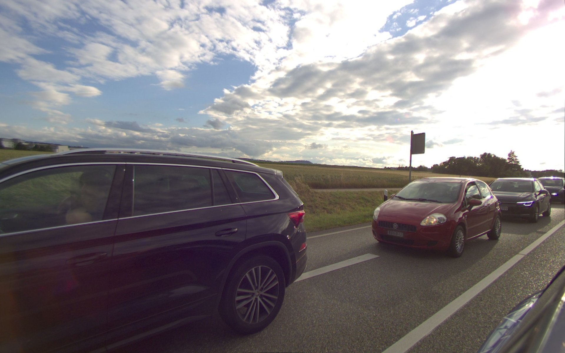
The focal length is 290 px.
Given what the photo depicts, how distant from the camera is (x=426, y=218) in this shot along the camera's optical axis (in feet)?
17.7

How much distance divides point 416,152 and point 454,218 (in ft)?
34.5

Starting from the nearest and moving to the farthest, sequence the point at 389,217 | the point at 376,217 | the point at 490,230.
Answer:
the point at 389,217
the point at 376,217
the point at 490,230

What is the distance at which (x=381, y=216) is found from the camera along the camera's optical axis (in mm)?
5875

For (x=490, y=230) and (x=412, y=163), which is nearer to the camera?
(x=490, y=230)

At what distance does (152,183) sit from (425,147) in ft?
48.0

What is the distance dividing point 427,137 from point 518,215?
556 centimetres

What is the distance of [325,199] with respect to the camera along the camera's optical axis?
14320mm

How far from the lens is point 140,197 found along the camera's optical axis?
2.11 m

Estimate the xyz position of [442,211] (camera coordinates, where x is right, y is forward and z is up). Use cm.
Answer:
(299, 535, -67)

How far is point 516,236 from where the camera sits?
7263 mm

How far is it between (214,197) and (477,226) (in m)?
5.76

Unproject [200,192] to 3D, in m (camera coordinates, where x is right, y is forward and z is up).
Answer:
(-0.72, 2.71, -0.17)

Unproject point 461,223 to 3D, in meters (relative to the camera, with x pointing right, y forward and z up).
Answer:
(3.46, 5.52, -0.92)

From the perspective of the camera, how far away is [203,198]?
8.84 feet

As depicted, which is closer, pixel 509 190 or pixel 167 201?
pixel 167 201

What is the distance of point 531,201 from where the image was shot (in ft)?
31.5

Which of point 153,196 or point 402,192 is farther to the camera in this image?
point 402,192

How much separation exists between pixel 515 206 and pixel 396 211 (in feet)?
21.7

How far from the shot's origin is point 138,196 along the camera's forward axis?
233 cm

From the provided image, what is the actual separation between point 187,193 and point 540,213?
1189cm

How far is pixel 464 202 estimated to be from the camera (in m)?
5.83

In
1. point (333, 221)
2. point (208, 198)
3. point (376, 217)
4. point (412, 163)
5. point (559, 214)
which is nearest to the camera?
point (208, 198)
